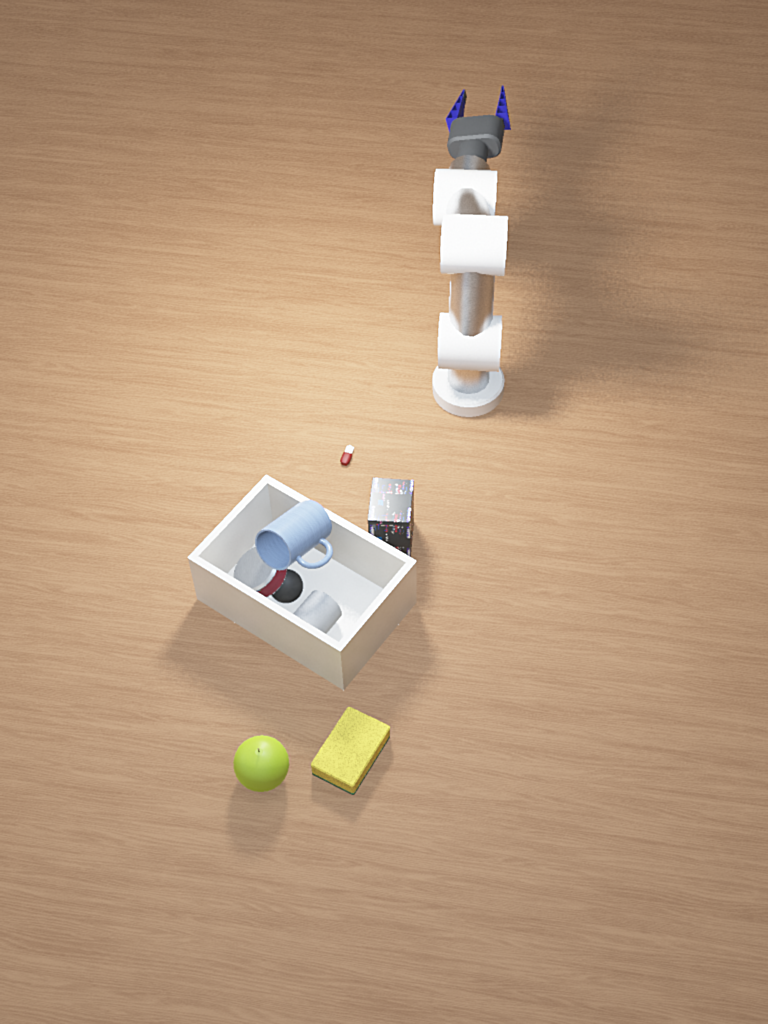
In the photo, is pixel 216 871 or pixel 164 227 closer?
pixel 216 871

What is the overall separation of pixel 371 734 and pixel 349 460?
1.802ft

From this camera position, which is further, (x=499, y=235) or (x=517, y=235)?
(x=517, y=235)

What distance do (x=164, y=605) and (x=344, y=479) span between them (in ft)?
1.271

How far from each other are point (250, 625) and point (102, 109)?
137.5cm

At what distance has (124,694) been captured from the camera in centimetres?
236.1

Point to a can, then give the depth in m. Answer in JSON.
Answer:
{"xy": [258, 574], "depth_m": 2.391}

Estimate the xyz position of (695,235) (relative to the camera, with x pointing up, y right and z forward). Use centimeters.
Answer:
(54.2, 61.1, 294.3)

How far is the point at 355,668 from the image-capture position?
2.353 m

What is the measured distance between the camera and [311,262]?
2.922 m

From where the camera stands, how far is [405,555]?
236.0cm

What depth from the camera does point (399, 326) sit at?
2.816m

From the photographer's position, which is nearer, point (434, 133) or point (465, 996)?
point (465, 996)

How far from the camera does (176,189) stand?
120.27 inches

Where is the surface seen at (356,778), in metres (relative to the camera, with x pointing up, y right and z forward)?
(-0.396, -0.041, 2.230)

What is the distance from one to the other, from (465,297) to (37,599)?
2.859ft

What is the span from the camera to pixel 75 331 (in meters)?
2.826

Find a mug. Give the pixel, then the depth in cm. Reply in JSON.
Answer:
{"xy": [295, 537], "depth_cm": 234.3}

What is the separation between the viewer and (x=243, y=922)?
2136 mm
